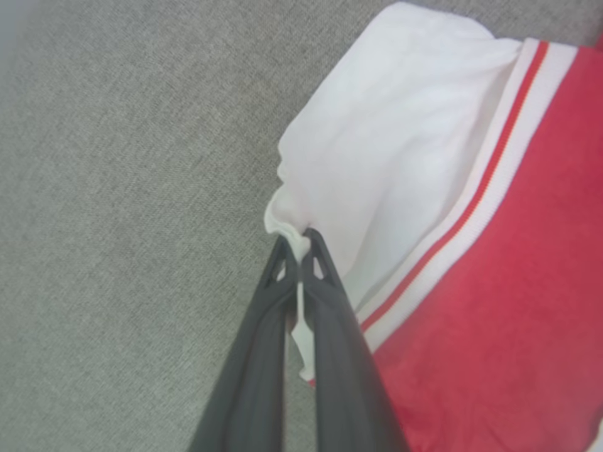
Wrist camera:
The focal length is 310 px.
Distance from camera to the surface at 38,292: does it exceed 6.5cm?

yes

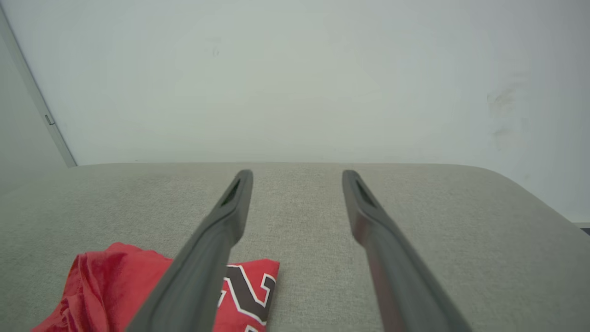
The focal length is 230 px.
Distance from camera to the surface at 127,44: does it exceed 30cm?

yes

